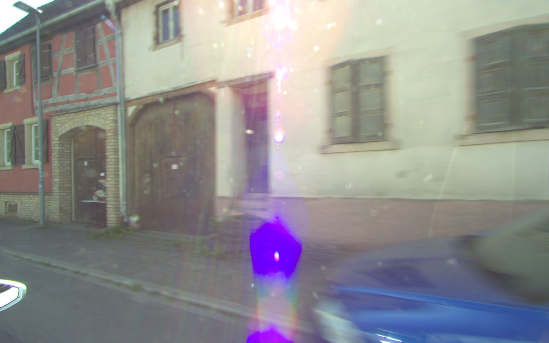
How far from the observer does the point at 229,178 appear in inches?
244

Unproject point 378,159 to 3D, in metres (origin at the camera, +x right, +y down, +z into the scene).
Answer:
(1.78, -0.29, 4.81)

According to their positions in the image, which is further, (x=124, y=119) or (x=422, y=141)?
(x=124, y=119)

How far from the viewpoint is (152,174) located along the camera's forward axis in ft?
24.8

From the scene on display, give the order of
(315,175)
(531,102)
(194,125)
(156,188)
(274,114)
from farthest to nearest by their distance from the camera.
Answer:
(156,188) → (194,125) → (274,114) → (315,175) → (531,102)

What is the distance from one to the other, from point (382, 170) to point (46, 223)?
32.7ft

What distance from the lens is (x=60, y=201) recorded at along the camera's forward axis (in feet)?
29.0

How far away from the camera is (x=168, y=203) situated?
24.1 ft

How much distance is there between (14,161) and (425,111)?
43.4 ft

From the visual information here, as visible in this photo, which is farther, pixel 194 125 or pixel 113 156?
pixel 113 156

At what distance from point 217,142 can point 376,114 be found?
3.39 m

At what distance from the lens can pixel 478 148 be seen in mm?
4206

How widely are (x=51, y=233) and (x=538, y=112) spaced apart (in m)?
10.6

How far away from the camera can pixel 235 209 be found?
244 inches

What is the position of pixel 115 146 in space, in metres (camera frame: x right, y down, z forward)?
(-4.36, -0.80, 7.70)

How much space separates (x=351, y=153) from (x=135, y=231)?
5.94 metres

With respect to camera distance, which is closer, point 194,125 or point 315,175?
point 315,175

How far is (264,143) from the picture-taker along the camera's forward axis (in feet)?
24.7

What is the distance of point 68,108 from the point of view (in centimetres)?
894

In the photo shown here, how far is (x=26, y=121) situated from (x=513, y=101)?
13.5 meters

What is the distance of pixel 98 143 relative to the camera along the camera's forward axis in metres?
8.58

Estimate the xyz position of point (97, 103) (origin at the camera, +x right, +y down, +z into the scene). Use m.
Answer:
(-5.25, -2.09, 8.32)

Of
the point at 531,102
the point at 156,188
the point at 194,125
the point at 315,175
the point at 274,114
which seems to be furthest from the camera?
the point at 156,188
